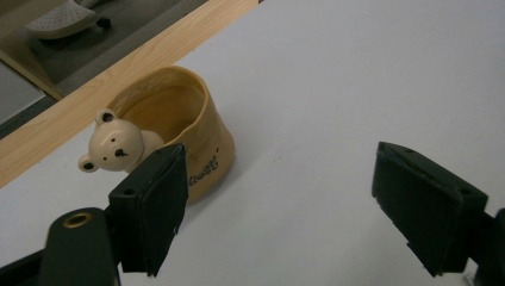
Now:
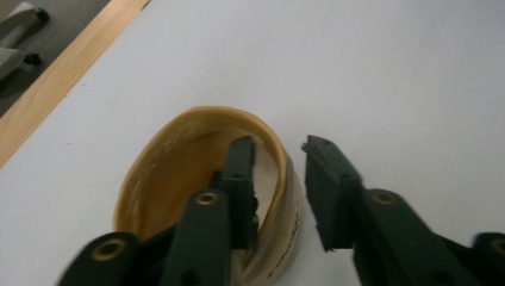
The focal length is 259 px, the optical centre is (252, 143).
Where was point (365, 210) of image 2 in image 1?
on the gripper
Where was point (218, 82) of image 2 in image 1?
[333, 68]
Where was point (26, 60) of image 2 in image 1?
[98, 22]
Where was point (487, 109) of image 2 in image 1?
out of view
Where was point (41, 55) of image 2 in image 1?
[111, 21]
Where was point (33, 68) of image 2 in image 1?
[103, 31]
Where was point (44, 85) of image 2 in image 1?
[165, 39]
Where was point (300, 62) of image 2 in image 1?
[409, 68]
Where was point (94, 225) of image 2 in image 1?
hidden
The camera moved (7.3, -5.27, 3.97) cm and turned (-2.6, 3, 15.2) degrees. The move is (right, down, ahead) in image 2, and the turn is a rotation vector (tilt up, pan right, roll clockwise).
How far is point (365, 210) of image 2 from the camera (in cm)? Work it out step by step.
Match in image 1: it moves with the camera, so can't triangulate
Depth ≈ 6.8 cm
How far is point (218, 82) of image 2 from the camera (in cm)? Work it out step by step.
Match in image 1: (333, 68)
Lens distortion: small
With the camera's turn undone = (333, 68) rotated by (2.6, -3, -15.2) degrees = (296, 39)
Shift in x = 296 − 218 = 78 px
Pixels from centre = 296 − 252 = 44 px
Depth = (focal length × move right − pixels from centre × move ahead) / shift = (259 × 7.3 − 44 × 3.97) / 78 = (1890.7 − 174.68) / 78 = 1716.02 / 78 = 22.0 cm
